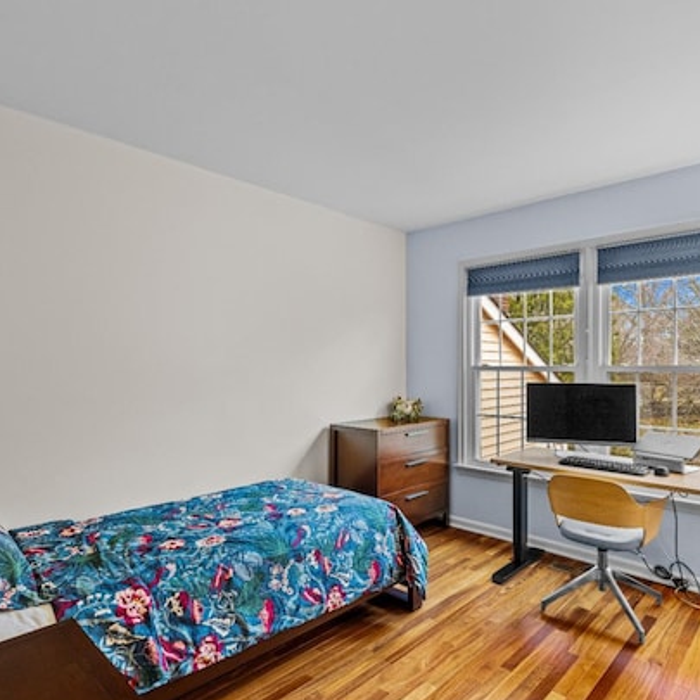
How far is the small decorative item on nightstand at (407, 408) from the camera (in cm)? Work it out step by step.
Edges: (387, 409), (423, 409)
Real size ≈ 29.2 cm
Size in the image = 423 - 387 = 36 px
Focal length ≈ 520 px
Distance = focal length · real size / size in the image = 520 · 29.2 / 36 = 421.8 cm
